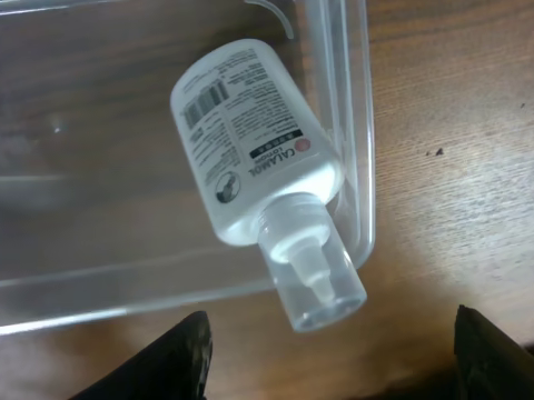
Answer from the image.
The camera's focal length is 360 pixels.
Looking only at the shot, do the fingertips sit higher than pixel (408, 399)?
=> yes
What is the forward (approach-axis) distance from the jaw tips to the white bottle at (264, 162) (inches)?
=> 2.6 in
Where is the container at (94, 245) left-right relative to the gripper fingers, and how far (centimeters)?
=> 15.5 cm left
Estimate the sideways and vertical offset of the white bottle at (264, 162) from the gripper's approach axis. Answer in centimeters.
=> 2.2 cm left, 2.4 cm up
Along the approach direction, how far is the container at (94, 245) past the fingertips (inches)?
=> 5.4 in
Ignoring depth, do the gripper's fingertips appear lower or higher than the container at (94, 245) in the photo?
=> lower
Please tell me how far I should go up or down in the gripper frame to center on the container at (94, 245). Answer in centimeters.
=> 5.9 cm down
